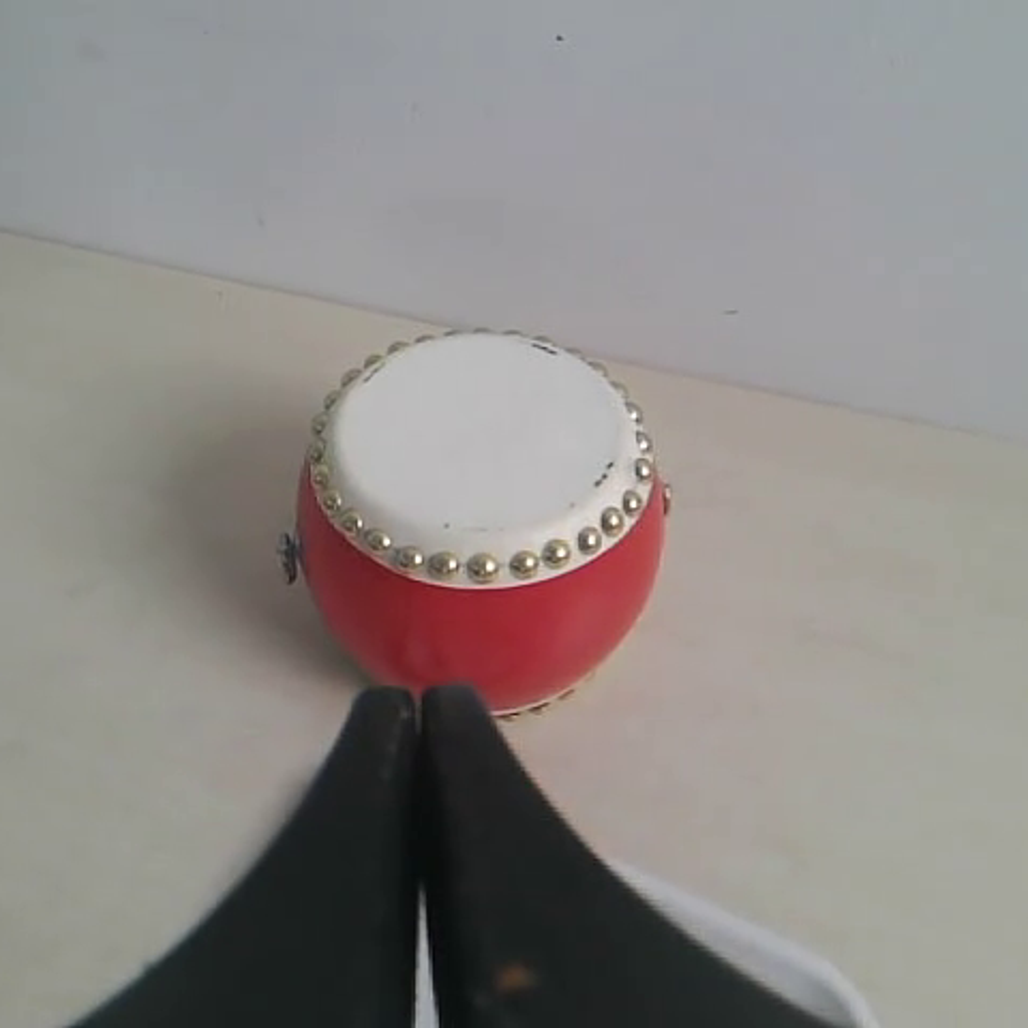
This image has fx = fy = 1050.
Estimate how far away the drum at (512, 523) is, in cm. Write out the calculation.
Actual span ≈ 12.9 cm
Opposite edges: (302, 473), (658, 559)
Span in pixels = √((658 - 302)² + (559 - 473)²) = 366 px
Depth = focal length × actual span / span in pixels = 1050 × 12.9 / 366 = 37.0 cm
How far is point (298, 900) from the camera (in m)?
0.076
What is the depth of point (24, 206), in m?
0.620
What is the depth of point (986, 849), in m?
0.367
